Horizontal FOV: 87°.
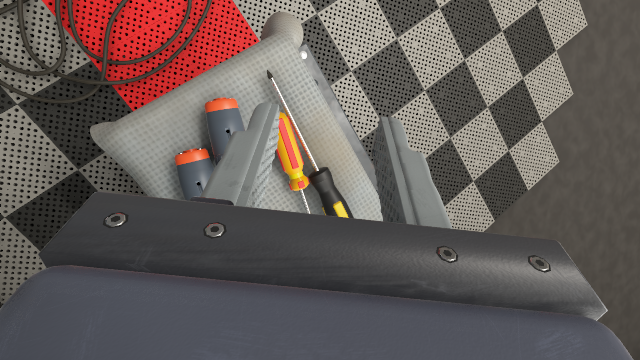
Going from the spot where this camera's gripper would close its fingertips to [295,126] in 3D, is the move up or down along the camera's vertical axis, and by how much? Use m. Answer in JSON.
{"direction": "up", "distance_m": 0.042}

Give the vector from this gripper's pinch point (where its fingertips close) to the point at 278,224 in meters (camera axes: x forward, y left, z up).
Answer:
(-0.087, 0.013, -0.035)

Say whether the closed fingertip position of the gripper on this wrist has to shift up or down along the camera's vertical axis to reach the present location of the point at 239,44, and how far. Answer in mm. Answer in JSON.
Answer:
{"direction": "up", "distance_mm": 267}

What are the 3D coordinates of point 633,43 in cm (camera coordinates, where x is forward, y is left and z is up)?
(111.9, -104.4, 45.4)

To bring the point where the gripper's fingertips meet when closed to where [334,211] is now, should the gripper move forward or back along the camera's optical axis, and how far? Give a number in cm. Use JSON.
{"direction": "forward", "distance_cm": 27.3}

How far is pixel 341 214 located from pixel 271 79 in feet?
0.620

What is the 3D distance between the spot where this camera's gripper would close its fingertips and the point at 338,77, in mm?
679

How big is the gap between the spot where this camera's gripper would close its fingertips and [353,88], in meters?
0.688

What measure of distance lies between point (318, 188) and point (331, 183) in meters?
0.018

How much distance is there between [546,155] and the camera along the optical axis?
3.402 feet

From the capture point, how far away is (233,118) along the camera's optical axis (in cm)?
37.8

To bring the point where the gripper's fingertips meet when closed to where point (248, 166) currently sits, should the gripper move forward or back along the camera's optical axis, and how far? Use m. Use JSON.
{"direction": "back", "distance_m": 0.050}

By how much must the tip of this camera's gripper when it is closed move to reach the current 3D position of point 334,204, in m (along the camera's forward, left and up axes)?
(0.271, -0.015, -0.056)

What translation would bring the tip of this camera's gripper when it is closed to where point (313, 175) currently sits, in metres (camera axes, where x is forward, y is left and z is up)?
(0.265, 0.012, -0.019)

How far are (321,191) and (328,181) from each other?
1.6 cm

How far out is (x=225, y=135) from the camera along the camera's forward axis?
1.223 feet

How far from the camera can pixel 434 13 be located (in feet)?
2.833

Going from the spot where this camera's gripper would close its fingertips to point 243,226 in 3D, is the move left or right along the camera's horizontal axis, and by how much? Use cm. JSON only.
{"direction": "left", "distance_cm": 2.0}

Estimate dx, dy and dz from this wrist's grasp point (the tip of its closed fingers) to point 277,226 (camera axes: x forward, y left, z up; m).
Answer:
(-0.088, 0.013, -0.035)

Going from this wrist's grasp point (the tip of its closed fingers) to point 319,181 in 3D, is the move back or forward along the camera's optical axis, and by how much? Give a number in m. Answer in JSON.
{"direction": "forward", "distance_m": 0.263}
